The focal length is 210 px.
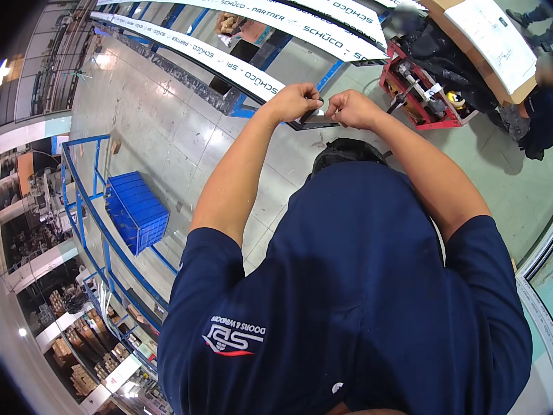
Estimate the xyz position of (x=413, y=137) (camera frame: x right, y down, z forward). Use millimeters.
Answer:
(226, -120, 286)

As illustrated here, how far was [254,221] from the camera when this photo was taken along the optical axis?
1677mm

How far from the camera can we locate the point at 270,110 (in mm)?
371

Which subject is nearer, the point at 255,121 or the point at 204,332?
the point at 204,332

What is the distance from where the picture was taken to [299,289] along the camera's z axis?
18.5 cm

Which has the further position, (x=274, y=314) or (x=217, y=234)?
(x=217, y=234)

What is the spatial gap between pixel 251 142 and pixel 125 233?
240.9 centimetres

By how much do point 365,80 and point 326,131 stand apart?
0.443 meters

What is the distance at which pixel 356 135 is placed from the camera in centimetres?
113.1

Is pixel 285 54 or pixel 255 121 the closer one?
pixel 255 121

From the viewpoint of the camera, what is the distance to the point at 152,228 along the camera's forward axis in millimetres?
1919

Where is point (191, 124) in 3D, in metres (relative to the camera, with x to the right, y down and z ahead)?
(-0.762, -0.730, 1.667)

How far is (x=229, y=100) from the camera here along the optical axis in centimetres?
58.8

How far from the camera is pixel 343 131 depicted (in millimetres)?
1221

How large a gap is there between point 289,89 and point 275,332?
0.414 metres

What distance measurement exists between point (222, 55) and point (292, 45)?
3.135 ft

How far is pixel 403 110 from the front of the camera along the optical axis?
37.75 inches

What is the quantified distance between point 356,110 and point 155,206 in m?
2.148

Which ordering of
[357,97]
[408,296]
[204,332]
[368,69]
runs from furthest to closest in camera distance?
[368,69], [357,97], [204,332], [408,296]

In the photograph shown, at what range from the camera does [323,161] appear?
1.622 ft

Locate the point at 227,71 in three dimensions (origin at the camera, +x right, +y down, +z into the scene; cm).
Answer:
(-14.9, -39.0, 51.0)

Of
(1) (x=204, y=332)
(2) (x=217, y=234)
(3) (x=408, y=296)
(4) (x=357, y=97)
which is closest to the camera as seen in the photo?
(3) (x=408, y=296)

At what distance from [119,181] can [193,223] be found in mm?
2244
